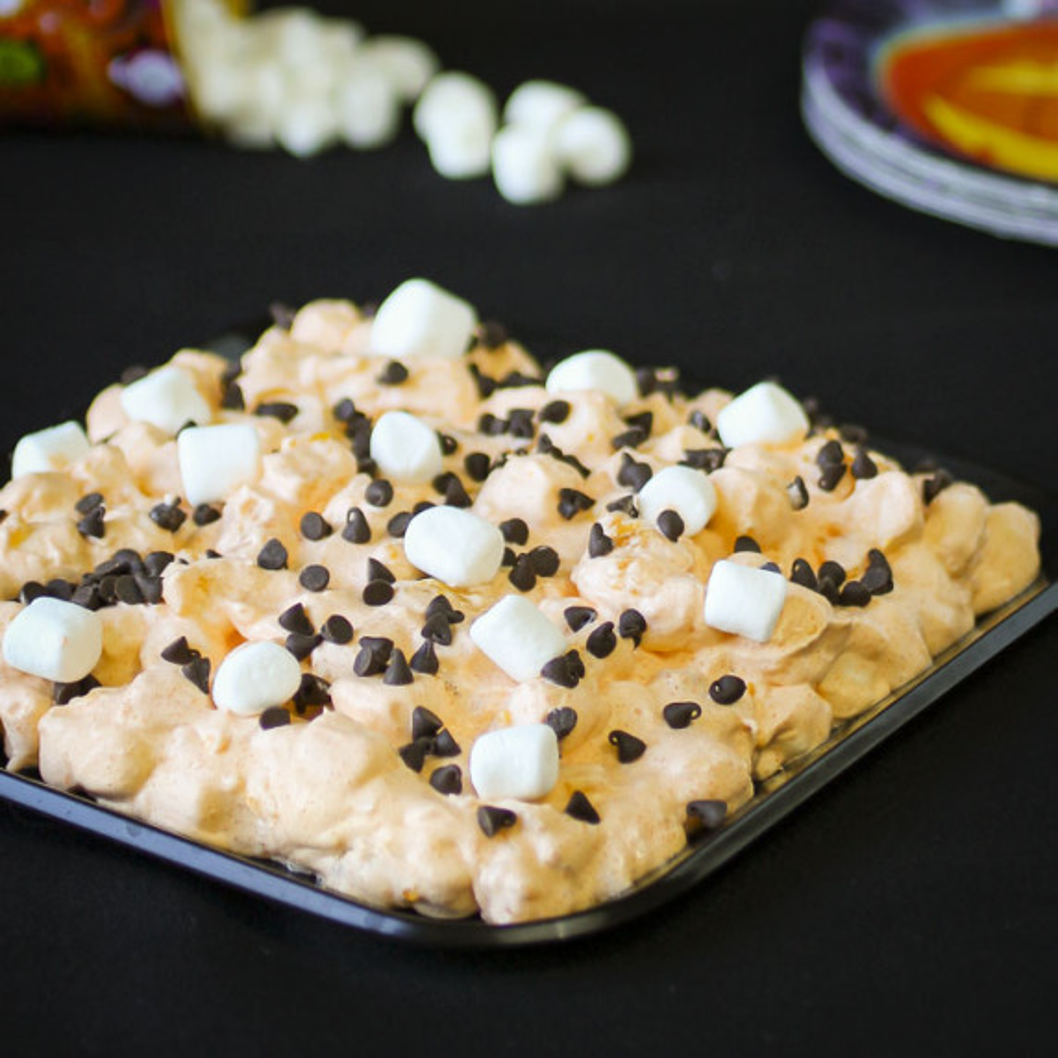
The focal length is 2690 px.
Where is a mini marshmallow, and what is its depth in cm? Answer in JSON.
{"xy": [422, 322], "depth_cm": 36.0}
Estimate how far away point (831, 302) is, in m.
0.429
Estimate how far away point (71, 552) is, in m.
0.322
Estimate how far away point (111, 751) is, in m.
0.295
